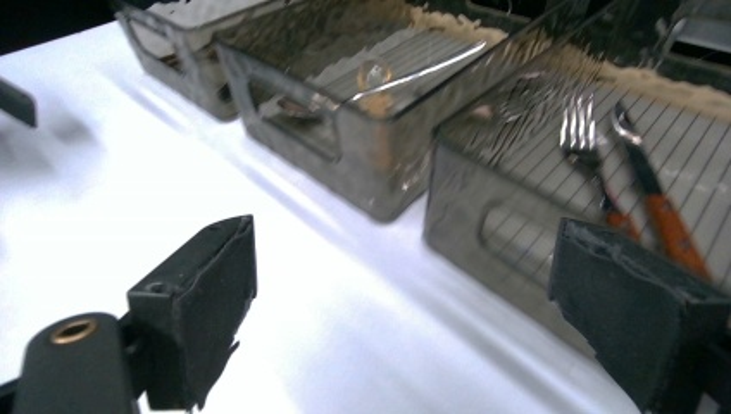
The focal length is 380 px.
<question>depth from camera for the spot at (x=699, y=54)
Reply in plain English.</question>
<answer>Looks like 28.0 centimetres.</answer>
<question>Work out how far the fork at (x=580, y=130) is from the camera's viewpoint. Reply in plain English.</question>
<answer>The fork at (x=580, y=130) sits about 27.8 centimetres away.</answer>
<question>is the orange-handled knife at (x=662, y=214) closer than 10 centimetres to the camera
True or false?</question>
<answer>False.</answer>
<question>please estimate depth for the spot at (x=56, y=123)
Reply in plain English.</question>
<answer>About 32.4 centimetres from the camera.</answer>
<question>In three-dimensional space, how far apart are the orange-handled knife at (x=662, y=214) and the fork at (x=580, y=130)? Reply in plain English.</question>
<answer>Best guess: 9.2 centimetres.</answer>
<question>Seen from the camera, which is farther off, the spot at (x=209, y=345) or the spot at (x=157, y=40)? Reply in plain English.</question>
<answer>The spot at (x=157, y=40) is more distant.</answer>
